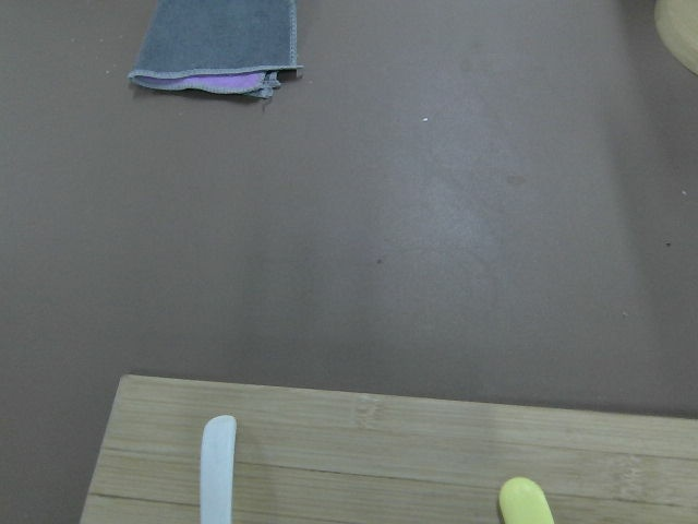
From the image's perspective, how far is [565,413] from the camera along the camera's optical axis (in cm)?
26.6

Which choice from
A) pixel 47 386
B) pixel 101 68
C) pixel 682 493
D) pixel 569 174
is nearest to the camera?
pixel 682 493

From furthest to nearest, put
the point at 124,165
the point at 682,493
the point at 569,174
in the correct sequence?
the point at 124,165 → the point at 569,174 → the point at 682,493

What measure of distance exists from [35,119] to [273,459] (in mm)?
332

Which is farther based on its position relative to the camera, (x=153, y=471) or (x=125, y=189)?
(x=125, y=189)

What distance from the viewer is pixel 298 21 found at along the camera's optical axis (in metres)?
0.431

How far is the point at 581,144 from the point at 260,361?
0.269 meters

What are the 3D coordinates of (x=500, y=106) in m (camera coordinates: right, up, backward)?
(0.112, 0.116, -0.379)

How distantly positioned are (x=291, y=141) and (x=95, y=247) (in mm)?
157

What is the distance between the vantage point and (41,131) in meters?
0.396

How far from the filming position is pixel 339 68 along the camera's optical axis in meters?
0.405

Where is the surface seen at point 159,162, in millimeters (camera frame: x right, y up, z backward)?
(-142, 73, -376)

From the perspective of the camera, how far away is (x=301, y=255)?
0.335 metres

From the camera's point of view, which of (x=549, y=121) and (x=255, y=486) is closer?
(x=255, y=486)

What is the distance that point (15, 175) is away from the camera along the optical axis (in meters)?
0.379

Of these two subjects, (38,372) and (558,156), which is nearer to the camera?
(38,372)

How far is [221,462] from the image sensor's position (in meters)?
0.251

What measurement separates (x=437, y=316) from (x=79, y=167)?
0.286 m

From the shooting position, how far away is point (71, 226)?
1.169 feet

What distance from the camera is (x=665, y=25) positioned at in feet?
1.296

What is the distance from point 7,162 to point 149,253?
151mm

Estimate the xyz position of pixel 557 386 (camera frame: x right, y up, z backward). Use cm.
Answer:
(11.9, -7.3, -28.9)

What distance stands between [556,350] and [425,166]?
0.497ft
